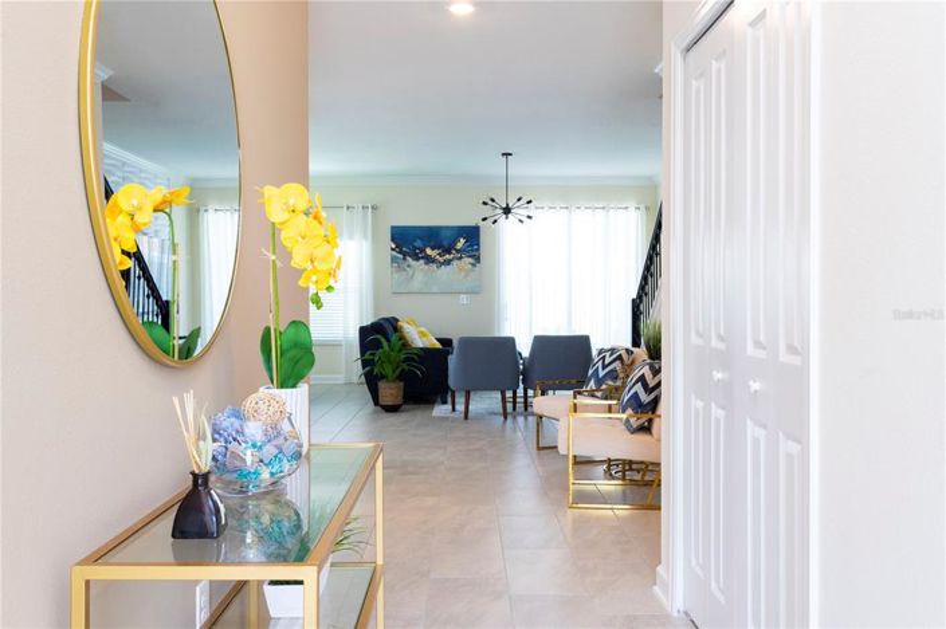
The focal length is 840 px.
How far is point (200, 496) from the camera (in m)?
1.335
